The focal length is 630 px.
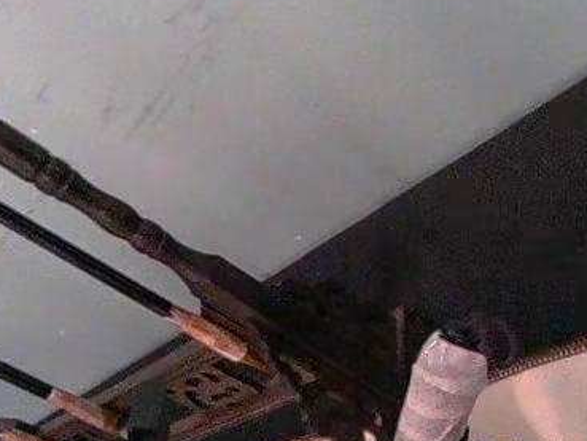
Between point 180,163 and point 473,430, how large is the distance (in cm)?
25.5

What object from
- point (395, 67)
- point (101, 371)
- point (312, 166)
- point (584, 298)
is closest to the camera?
point (584, 298)

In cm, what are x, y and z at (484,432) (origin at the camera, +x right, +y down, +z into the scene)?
(8.1, 9.0, 27.2)

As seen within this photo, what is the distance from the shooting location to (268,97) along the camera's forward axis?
1.253 ft

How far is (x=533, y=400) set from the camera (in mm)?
261

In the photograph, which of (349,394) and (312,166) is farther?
(312,166)

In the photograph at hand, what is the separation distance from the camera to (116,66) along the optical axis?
375 millimetres

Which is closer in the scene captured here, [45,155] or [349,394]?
[45,155]

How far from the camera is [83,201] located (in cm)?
22.0

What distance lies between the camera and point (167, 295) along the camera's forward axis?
0.548 m

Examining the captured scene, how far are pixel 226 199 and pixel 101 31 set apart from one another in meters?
0.149

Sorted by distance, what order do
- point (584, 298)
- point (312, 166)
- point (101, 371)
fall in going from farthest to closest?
1. point (101, 371)
2. point (312, 166)
3. point (584, 298)

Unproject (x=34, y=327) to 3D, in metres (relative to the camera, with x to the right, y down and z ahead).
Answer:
(-0.261, 0.107, 0.619)

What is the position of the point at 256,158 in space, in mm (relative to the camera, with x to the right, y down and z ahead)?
(-25, -42, 420)

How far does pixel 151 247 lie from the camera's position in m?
0.233

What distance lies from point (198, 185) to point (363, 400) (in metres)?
0.220

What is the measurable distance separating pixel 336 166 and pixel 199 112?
0.317 feet

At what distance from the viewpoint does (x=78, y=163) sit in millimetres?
440

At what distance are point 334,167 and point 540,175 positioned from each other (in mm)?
135

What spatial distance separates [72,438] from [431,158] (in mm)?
286

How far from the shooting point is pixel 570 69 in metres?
0.345

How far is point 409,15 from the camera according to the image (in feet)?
1.092

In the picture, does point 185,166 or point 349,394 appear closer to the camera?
point 349,394
